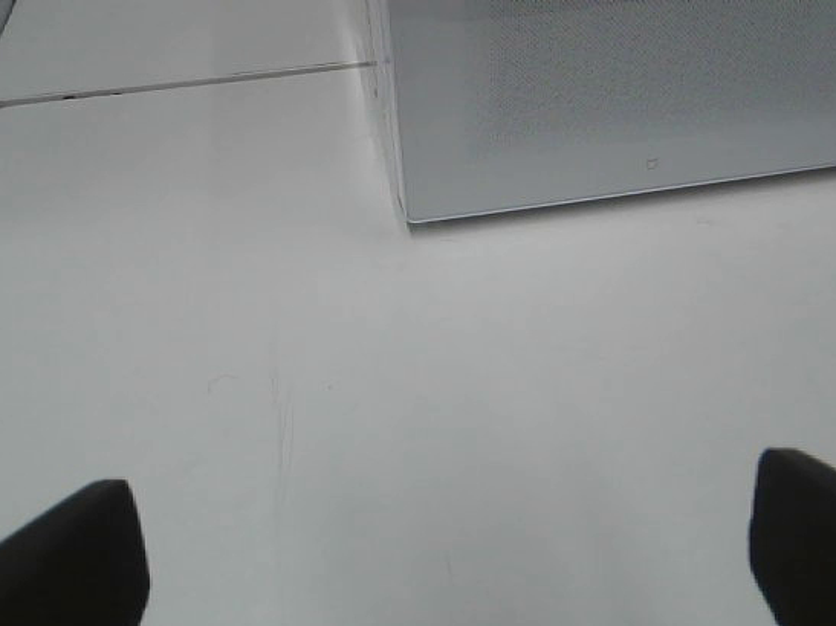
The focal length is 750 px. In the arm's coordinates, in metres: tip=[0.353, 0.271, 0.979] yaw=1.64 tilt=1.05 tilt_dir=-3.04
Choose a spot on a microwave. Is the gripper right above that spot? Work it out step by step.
Microwave: at (518, 103)
Where the gripper would land: below the picture
Error right in the picture ≈ 0.037 m
Error up in the picture ≈ 0.348 m
Picture right, in the arm's axes = (cos(yaw), sin(yaw)) = (cos(1.64), sin(1.64)) = (-0.069, 0.998)
Picture up, in the arm's axes = (-sin(yaw), cos(yaw)) = (-0.998, -0.069)
Move = error right · picture right + error up · picture up = 0.037 · (-0.069, 0.998) + 0.348 · (-0.998, -0.069) = (-0.350, 0.013) m
Target = tip + move = (0.353, 0.271) + (-0.350, 0.013) = (0.003, 0.284) m
Distance to move = √((-0.350)² + 0.013²) = 0.350 m
Lined up (within 0.02 m)? 0.350 ≥ 0.02, so no
